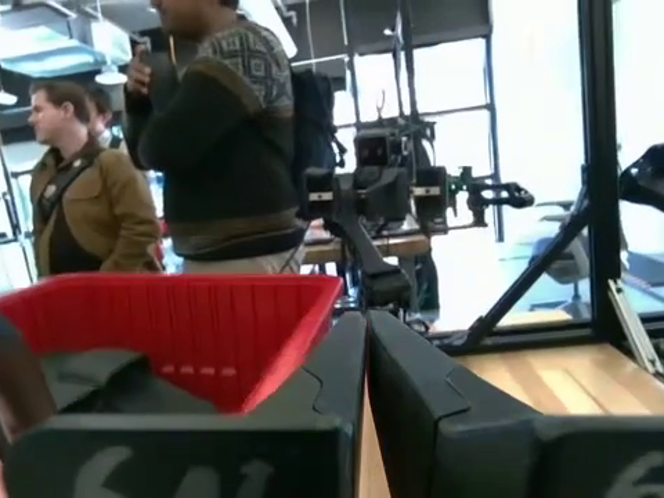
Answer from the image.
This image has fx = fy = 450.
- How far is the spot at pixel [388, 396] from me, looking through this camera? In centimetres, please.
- 8.0 cm or so.
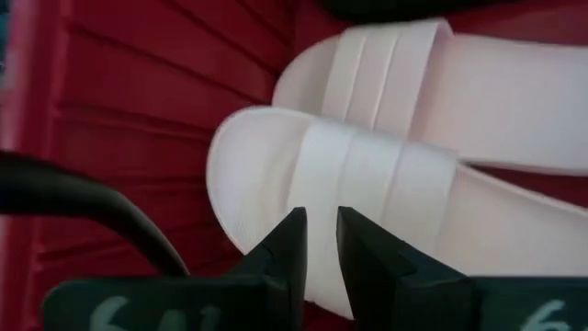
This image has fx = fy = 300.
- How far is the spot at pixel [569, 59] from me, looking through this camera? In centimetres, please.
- 18.1 cm or so.
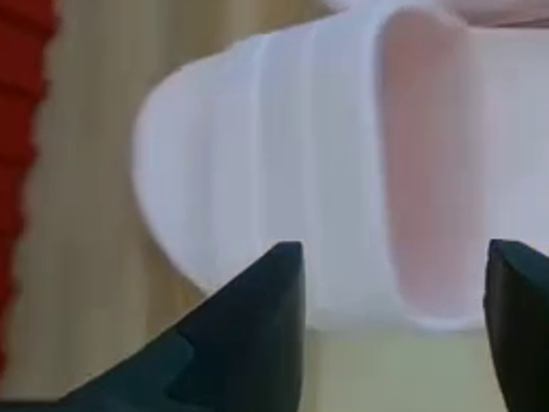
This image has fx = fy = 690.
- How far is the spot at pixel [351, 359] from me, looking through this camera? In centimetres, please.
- 24.1 cm or so.
